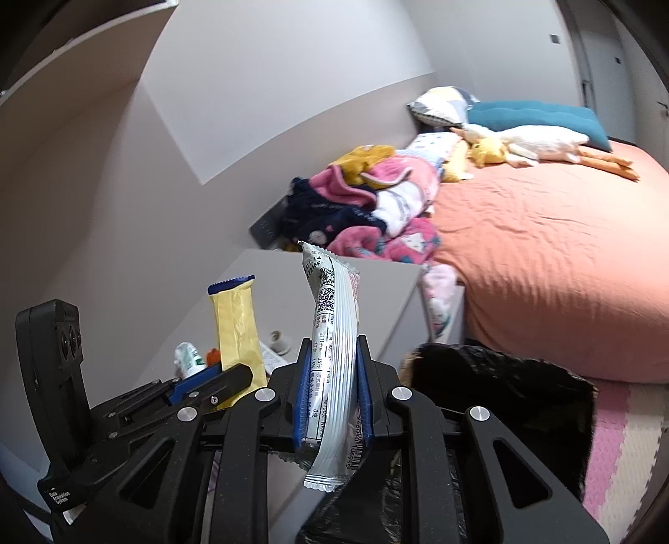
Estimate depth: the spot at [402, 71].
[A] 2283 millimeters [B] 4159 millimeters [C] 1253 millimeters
C
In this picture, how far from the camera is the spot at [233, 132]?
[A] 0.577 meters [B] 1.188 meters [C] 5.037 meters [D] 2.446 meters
A
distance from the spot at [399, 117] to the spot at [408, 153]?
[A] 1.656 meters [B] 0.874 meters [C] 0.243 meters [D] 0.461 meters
D
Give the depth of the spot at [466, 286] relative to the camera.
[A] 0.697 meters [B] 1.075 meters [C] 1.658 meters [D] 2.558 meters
A
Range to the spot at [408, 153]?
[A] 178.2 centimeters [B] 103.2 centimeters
B
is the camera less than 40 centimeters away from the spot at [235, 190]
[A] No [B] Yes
A
